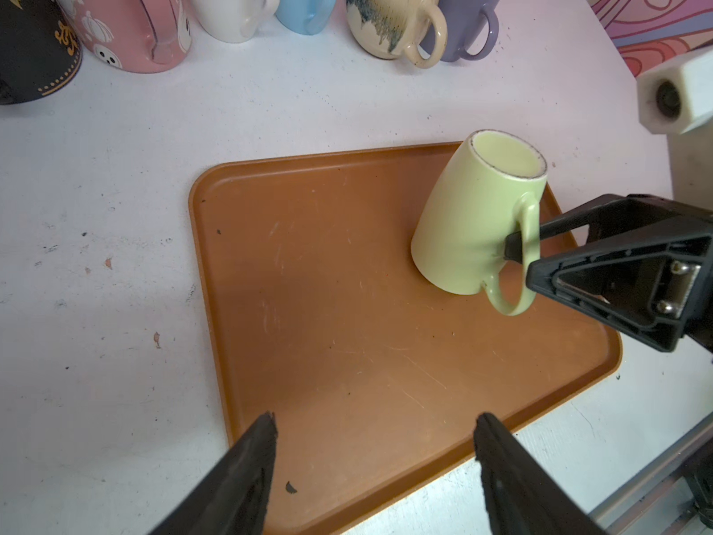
### What distance is there between the surface at x=707, y=339 and the surface at x=71, y=411? Give it in m.
0.370 m

### Report the point-to-point distance between the surface at x=244, y=100 and the surface at x=94, y=506. Give it in m.
0.304 m

### Of the surface at x=34, y=355 and the surface at x=707, y=339, which lies nearer to the camera?
the surface at x=707, y=339

### Work out how far the surface at x=63, y=212 is from the camera's viewpoint. Give it in m.
0.229 m

### Is the surface at x=71, y=411 more distant from the camera than 0.4 m?
no

### For the log: distance between the surface at x=34, y=355 and the surface at x=182, y=376? Give it in m.
0.084 m

### distance camera the surface at x=244, y=100
Give it in m.
0.293 m

